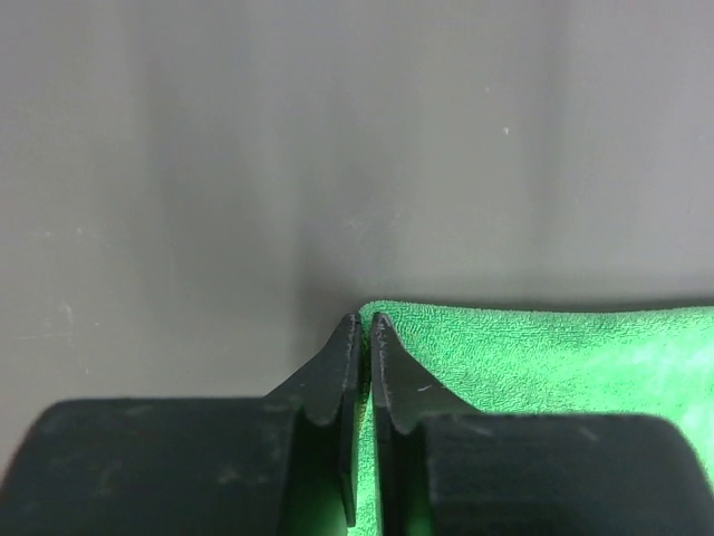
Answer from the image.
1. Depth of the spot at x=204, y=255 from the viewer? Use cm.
The camera is 13.3 cm from the spot at x=204, y=255.
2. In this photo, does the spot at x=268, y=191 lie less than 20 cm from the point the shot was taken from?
yes
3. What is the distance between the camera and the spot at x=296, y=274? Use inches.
Estimated at 5.6 in.
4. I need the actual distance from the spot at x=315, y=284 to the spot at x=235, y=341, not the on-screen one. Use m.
They're about 0.032 m apart.
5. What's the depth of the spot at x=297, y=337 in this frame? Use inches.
Depth: 5.8 in.
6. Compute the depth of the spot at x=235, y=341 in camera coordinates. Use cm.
Somewhere near 14.2 cm.
